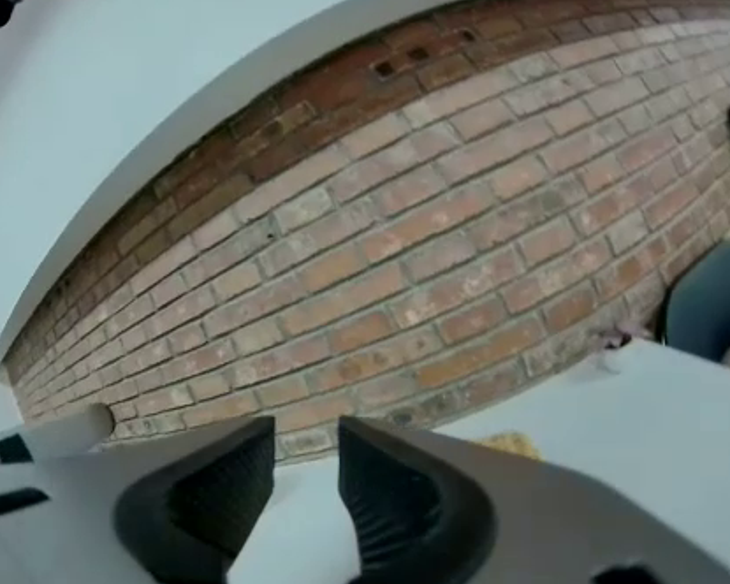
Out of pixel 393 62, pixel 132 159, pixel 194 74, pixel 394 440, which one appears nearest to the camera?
pixel 394 440

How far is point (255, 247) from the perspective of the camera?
1.498 feet

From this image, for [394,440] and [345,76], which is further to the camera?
[345,76]

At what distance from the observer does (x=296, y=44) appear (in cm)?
31.9

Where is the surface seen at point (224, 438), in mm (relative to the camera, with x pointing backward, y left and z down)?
(-73, 44, 49)

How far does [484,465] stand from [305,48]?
0.536 m

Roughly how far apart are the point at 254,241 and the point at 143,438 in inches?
25.68

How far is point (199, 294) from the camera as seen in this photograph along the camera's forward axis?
1.551ft

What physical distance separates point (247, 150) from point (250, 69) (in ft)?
0.510

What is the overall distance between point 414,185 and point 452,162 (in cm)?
7.8

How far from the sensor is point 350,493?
9.8 cm

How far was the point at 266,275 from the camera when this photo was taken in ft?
1.506

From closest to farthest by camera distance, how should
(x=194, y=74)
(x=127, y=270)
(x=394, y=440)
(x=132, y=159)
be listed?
(x=394, y=440) < (x=194, y=74) < (x=132, y=159) < (x=127, y=270)

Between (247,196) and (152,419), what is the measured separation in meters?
0.619

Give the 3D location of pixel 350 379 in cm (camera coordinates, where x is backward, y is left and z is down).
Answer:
(-46.1, 2.2, 15.4)

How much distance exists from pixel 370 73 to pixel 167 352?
2.375ft

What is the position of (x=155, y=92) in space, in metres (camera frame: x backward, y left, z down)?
(-0.296, 0.340, -0.351)

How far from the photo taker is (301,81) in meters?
0.421

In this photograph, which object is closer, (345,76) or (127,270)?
(345,76)

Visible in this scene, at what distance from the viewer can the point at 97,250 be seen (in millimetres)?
490

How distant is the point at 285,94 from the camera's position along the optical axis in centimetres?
42.6

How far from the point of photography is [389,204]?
0.435 meters
